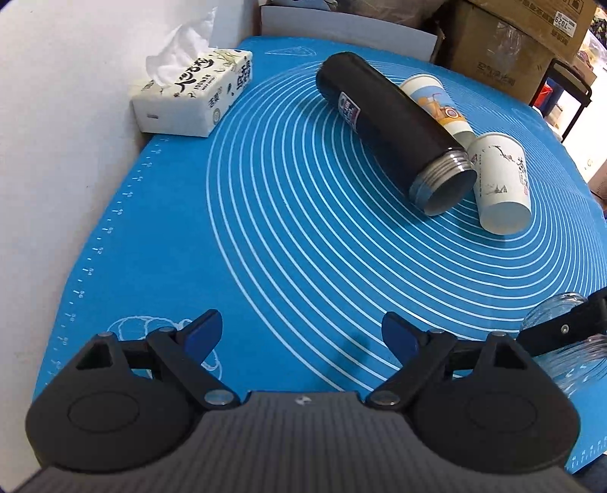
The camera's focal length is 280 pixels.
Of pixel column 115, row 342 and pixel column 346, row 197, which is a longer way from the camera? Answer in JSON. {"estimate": "pixel column 346, row 197"}
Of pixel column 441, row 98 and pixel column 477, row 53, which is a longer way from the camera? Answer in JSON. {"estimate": "pixel column 477, row 53"}
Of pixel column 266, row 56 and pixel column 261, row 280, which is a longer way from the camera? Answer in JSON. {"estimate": "pixel column 266, row 56"}
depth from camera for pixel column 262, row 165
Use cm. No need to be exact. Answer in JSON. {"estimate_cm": 24}
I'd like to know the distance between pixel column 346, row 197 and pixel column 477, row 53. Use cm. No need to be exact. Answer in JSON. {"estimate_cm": 58}
